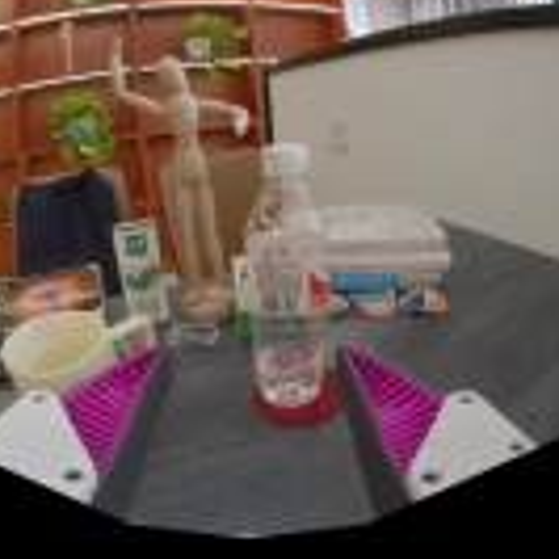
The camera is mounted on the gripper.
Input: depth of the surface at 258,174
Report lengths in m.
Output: 1.111 m
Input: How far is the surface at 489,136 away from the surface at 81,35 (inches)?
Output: 92.3 in
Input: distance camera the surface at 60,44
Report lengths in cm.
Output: 165.5 cm
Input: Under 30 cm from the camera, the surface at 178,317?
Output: nope
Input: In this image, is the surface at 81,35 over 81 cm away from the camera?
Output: yep
